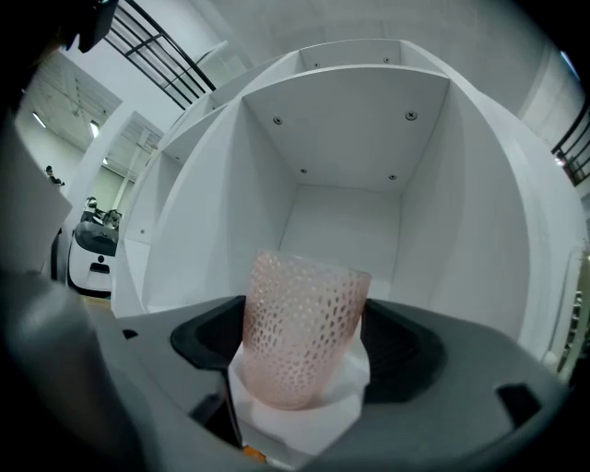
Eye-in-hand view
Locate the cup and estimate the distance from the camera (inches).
column 301, row 327, 1.7 inches
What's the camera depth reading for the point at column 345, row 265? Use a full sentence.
In camera coordinates, the point at column 345, row 265 has a depth of 10.7 inches.
